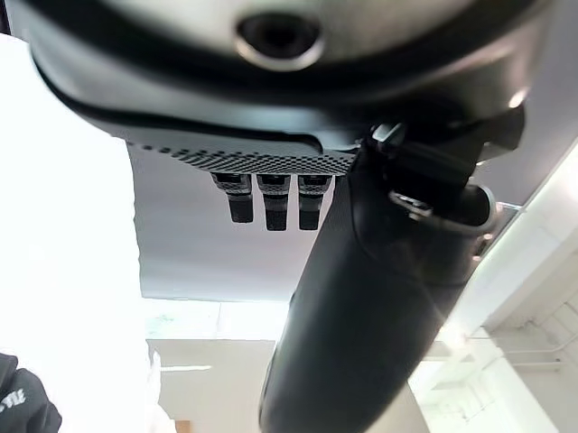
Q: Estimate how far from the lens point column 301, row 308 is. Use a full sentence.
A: The estimated depth of point column 301, row 308 from the camera is 7.9 centimetres.
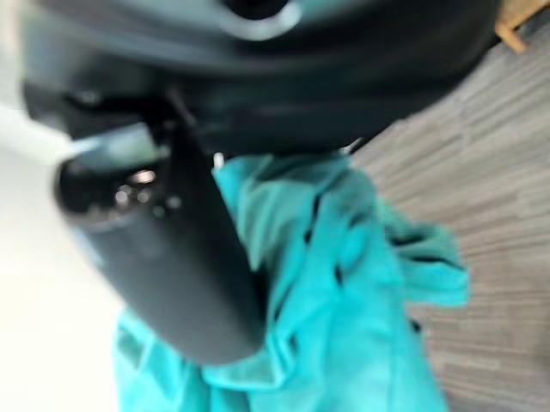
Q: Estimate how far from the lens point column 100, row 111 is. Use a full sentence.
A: The estimated depth of point column 100, row 111 from the camera is 5.8 centimetres.
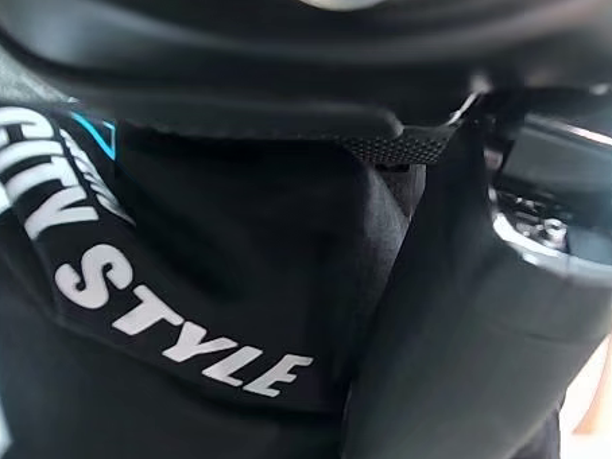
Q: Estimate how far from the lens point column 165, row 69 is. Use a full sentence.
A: The estimated depth of point column 165, row 69 from the camera is 6.0 centimetres.
